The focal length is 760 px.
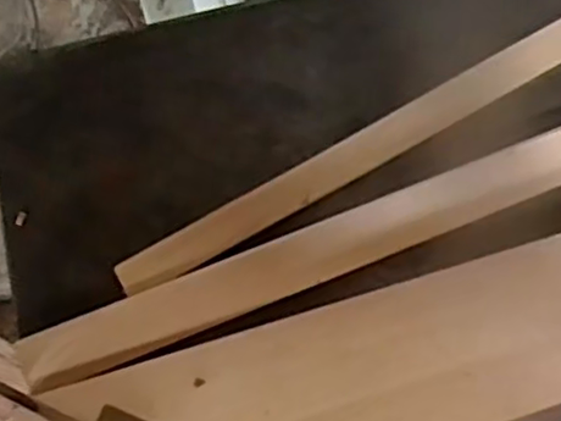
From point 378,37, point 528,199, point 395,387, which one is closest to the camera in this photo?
point 395,387

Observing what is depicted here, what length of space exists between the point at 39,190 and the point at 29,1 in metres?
1.177

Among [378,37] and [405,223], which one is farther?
[378,37]

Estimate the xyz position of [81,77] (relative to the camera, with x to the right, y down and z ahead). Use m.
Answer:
(-0.123, -0.082, 0.461)

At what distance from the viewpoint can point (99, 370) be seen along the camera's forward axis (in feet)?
1.301

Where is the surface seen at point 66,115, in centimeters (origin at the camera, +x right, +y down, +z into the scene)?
(-13.0, -5.8, 45.4)

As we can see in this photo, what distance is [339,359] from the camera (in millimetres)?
397

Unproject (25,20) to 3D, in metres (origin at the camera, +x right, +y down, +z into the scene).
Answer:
(-0.510, -0.379, 1.479)

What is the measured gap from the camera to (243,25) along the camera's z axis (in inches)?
18.35

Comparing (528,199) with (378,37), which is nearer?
(528,199)

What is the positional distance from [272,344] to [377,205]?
10.1 centimetres

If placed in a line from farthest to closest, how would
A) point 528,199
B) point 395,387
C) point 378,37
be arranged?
point 378,37 > point 528,199 > point 395,387

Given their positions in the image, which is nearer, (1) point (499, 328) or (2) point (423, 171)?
(1) point (499, 328)

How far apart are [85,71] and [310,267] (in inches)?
7.28

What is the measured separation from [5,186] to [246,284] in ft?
0.510

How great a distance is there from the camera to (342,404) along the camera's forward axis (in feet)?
1.283

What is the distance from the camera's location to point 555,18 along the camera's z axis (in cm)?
49.3

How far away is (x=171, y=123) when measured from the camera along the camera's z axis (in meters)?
0.457

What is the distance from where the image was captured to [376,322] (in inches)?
15.82

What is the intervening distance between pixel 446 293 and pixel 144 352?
0.162m

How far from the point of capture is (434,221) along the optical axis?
1.415ft

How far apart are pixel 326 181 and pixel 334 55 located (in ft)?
0.300

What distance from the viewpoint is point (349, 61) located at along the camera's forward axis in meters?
0.480
